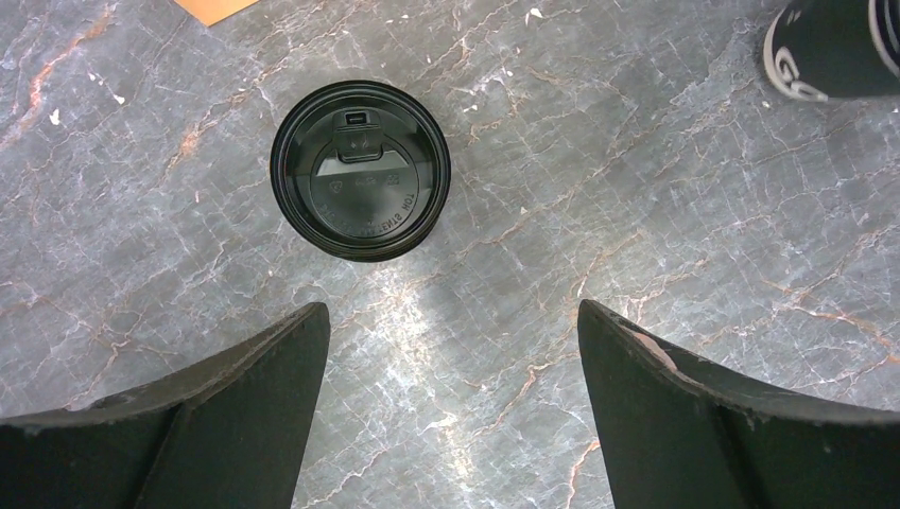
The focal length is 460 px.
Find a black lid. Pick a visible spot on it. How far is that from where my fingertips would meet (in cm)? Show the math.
Where the fingertips would meet: pixel (451, 313), depth: about 14.9 cm
Black lid: pixel (361, 154), depth: about 24.8 cm
Ahead = object depth - fingertip depth = 24.8 - 14.9 = 9.9 cm
Right of the fingertips: about -5.0 cm
Down from the fingertips: about -7.4 cm
Total distance = sqrt(ahead^2 + right^2 + down^2) = sqrt(9.9^2 + (-5.0)^2 + (-7.4)^2) = 13.3 cm
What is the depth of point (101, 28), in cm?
30.9
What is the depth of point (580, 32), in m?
0.295
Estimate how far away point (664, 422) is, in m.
0.086
